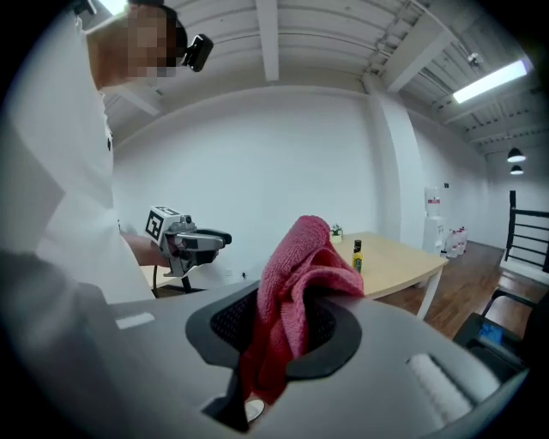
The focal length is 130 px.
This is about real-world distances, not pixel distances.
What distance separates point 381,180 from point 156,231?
1958 millimetres

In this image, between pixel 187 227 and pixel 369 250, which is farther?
pixel 369 250

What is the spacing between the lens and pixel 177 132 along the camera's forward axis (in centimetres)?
130.0

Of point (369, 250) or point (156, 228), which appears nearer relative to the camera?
point (156, 228)

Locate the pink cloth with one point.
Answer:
(303, 255)

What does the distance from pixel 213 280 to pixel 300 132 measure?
6.851ft

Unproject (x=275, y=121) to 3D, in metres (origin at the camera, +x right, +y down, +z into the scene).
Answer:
(0.006, -1.092, 1.273)

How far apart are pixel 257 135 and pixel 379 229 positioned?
1839 mm

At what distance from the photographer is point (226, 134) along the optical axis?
51.23 inches

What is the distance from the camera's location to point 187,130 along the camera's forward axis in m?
1.30

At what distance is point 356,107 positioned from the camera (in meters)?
1.22

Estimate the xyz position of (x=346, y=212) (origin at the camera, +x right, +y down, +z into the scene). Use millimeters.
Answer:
(802, -58, 1358)

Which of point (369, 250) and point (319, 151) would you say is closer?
point (369, 250)

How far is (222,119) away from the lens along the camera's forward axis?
128.0 centimetres

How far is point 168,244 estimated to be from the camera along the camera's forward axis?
0.21 meters

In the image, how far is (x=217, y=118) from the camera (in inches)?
50.37

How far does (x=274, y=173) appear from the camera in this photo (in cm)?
133.9

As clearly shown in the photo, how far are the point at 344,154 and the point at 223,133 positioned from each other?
1423mm
